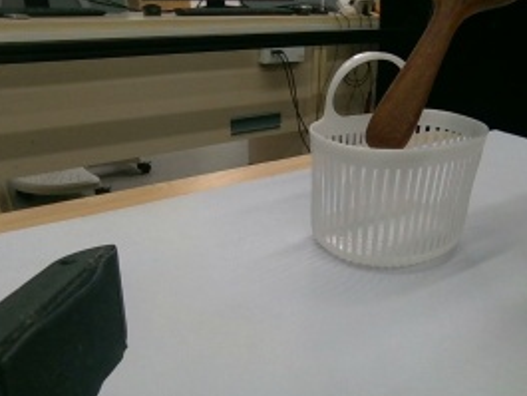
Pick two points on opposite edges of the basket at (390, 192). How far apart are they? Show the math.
Actual size: about 12.2 cm
Edges: (311, 143), (472, 184)
Size in the image = sqrt((472 - 311)^2 + (184 - 143)^2) = 166 px
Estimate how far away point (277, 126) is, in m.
1.650
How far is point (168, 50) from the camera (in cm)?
103.5
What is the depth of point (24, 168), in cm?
128.0
